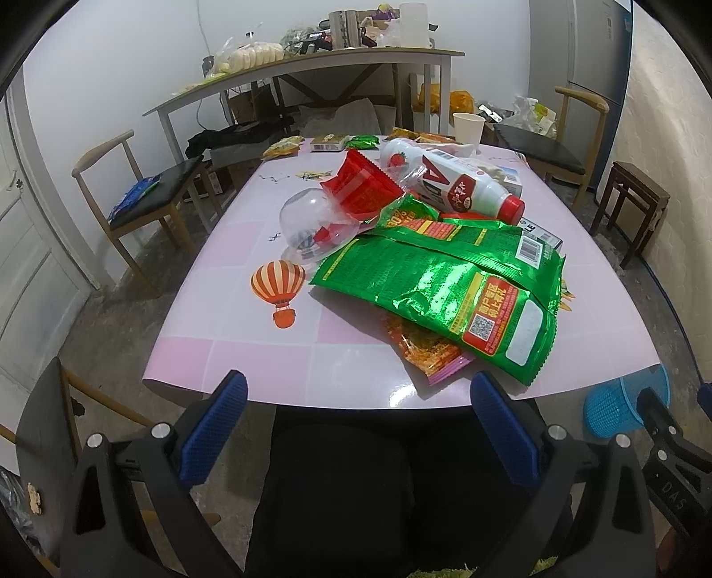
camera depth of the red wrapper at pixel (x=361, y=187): 25.1 cm.
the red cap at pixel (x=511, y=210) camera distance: 23.7 cm.
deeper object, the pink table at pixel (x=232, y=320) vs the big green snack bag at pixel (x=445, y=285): The pink table.
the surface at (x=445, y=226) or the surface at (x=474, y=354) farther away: The surface at (x=445, y=226).
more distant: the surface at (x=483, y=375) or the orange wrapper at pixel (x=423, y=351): The orange wrapper at pixel (x=423, y=351).
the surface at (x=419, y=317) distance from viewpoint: 19.0 cm.
